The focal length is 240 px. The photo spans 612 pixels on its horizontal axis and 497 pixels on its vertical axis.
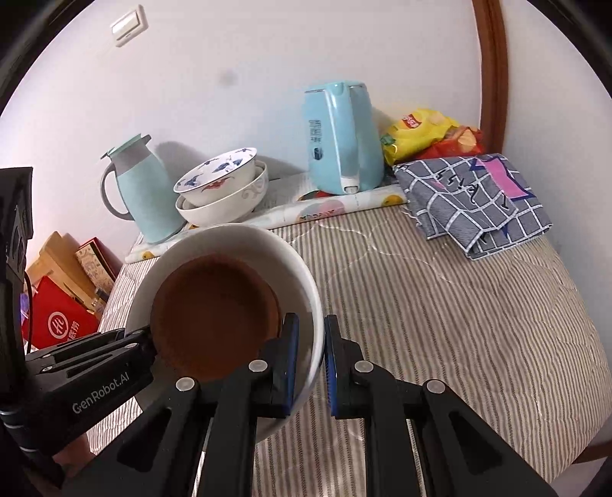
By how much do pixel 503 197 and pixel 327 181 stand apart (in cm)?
31.9

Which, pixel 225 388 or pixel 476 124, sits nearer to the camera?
pixel 225 388

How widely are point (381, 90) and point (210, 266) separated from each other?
0.507m

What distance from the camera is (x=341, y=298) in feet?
0.939

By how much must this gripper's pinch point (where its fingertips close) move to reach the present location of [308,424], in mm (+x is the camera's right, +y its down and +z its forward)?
(-4, 127, 64)

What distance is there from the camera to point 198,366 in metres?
0.108

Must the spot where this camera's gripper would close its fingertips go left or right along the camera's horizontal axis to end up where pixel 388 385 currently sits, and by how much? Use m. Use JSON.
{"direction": "right", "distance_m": 0.024}

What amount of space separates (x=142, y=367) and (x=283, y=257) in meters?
0.094

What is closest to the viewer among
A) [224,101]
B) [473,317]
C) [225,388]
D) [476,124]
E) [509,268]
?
[225,388]

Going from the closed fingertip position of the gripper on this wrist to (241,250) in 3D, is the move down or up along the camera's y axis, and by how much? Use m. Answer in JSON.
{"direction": "up", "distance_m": 0.042}

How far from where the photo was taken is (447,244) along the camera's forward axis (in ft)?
1.010

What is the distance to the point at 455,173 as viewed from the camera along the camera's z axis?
31.5 centimetres

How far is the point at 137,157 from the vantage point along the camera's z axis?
34.2cm

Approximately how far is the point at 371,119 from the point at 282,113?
0.653ft

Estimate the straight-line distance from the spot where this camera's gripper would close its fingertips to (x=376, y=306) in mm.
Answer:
160

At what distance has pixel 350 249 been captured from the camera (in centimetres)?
33.8

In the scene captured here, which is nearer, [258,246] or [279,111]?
[258,246]

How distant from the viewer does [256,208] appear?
1.474 ft

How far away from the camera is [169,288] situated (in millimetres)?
116

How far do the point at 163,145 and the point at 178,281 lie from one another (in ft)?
1.644

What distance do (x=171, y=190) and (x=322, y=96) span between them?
14.09 inches

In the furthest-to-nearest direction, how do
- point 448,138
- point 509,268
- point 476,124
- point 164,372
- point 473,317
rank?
1. point 476,124
2. point 448,138
3. point 509,268
4. point 473,317
5. point 164,372

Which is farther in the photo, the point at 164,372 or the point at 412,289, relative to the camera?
the point at 412,289

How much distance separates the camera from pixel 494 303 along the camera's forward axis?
230 mm

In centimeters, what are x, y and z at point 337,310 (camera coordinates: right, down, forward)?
(3.2, 6.0, 27.6)

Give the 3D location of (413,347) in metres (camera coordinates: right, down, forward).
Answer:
(0.112, 0.095, 0.227)

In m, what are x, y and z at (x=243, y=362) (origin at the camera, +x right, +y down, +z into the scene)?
(-0.035, 0.054, 0.113)
